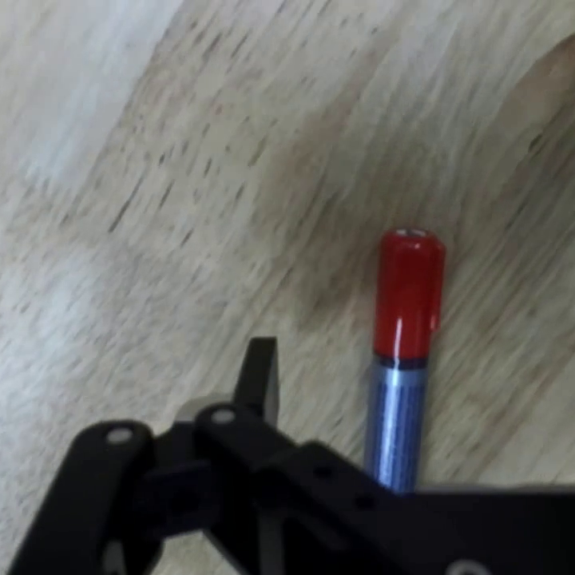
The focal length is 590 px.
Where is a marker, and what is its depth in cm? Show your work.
Location: (412, 252)
Opposite edges: (373, 358), (427, 362)
Span in pixels = sqrt((427 - 373)^2 + (362 - 358)^2) = 54 px
Actual span ≈ 1.6 cm
Depth = focal length * actual span / span in pixels = 590 * 1.6 / 54 = 17.5 cm
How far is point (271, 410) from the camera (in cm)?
13.6
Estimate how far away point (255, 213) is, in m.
0.170
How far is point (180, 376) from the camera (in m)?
0.185
